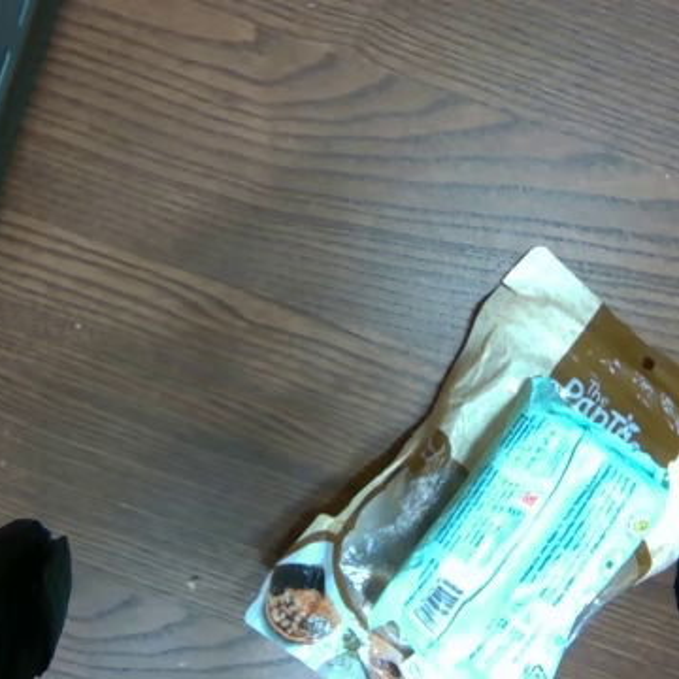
the teal packet at (530, 540) left/right of gripper: right
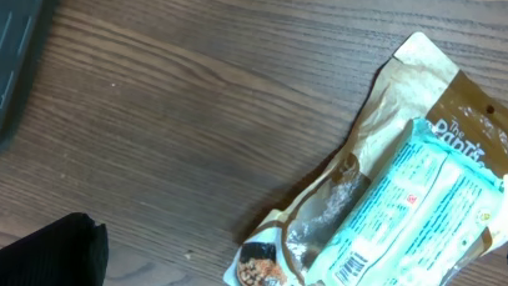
the barcode left/right of gripper: right
